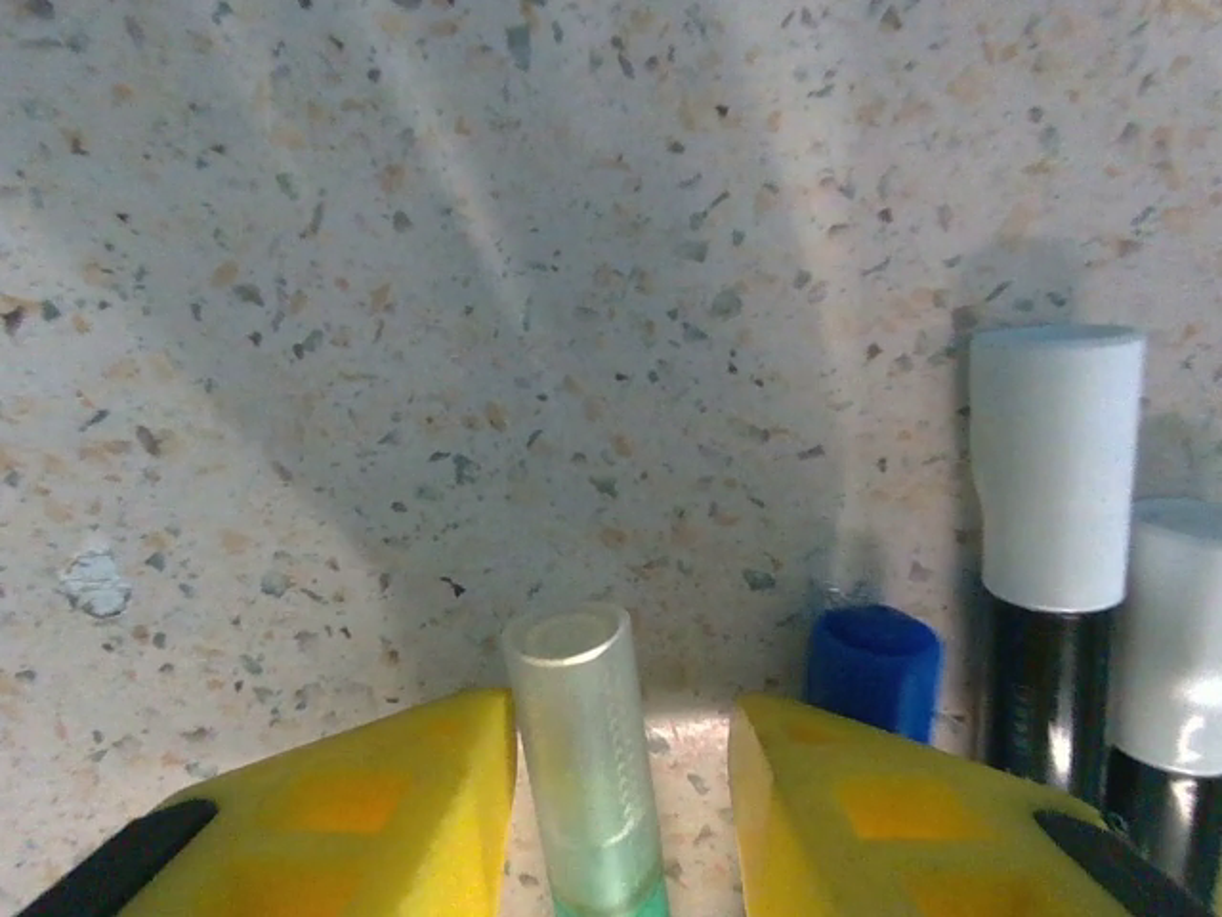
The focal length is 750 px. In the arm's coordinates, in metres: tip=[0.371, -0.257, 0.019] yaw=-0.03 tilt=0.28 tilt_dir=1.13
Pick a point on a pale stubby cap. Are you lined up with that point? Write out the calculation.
Pale stubby cap: at (1054, 392)
Spot straight below the gripper: (621, 730)
Error right in the image ~ 0.046 m
Error up in the image ~ 0.042 m
Image right, in the arm's axes = (cos(yaw), sin(yaw)) = (cos(-0.03), sin(-0.03)) = (1.000, -0.030)
Image up, in the arm's axes = (-sin(yaw), cos(yaw)) = (0.030, 1.000)
Move = error right * image right + error up * image up = 0.046 * (1.000, -0.030) + 0.042 * (0.030, 1.000) = (0.047, 0.041) m
Goal = tip + move = (0.371, -0.257) + (0.047, 0.041) = (0.418, -0.216) m
Length of the move = sqrt(0.047**2 + 0.041**2) = 0.062 m
Lined up (within 0.02 m)? 0.062 >= 0.02, so no
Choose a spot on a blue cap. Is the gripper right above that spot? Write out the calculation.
Blue cap: at (875, 660)
Spot straight below the gripper: (621, 730)
Error right in the image ~ 0.029 m
Error up in the image ~ 0.012 m
Image right, in the arm's axes = (cos(yaw), sin(yaw)) = (cos(-0.03), sin(-0.03)) = (1.000, -0.030)
Image up, in the arm's axes = (-sin(yaw), cos(yaw)) = (0.030, 1.000)
Move = error right * image right + error up * image up = 0.029 * (1.000, -0.030) + 0.012 * (0.030, 1.000) = (0.029, 0.011) m
Goal = tip + move = (0.371, -0.257) + (0.029, 0.011) = (0.400, -0.246) m
Length of the move = sqrt(0.029**2 + 0.011**2) = 0.031 m
Lined up (within 0.02 m)? 0.031 >= 0.02, so no
